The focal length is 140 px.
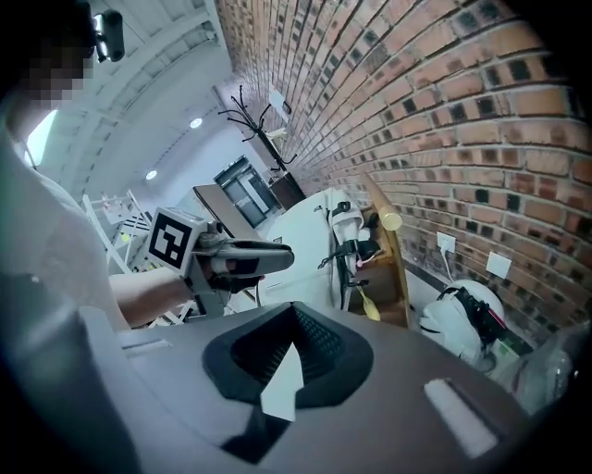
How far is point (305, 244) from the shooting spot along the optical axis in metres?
0.36

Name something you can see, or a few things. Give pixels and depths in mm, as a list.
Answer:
- bag (305, 227): 396 mm

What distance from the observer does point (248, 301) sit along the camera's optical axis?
5.633 feet

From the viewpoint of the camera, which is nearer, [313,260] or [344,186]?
[313,260]

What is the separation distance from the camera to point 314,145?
1007 mm

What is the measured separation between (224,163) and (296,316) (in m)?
6.08

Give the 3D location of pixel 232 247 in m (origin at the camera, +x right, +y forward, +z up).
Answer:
(-0.089, 0.186, -0.017)

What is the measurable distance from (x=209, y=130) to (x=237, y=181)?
2.35 metres

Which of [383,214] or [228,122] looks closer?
[383,214]

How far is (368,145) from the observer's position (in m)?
0.54

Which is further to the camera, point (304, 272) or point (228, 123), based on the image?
point (228, 123)

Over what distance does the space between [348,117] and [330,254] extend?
646 millimetres

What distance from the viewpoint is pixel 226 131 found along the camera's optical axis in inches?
168.63

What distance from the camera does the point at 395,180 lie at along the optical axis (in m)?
0.53

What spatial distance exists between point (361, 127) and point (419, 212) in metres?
0.46

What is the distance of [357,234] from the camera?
1.029 feet

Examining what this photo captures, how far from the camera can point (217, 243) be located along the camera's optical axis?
0.18 m

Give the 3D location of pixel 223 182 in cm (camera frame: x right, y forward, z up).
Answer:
(-301.2, 522.9, 219.3)
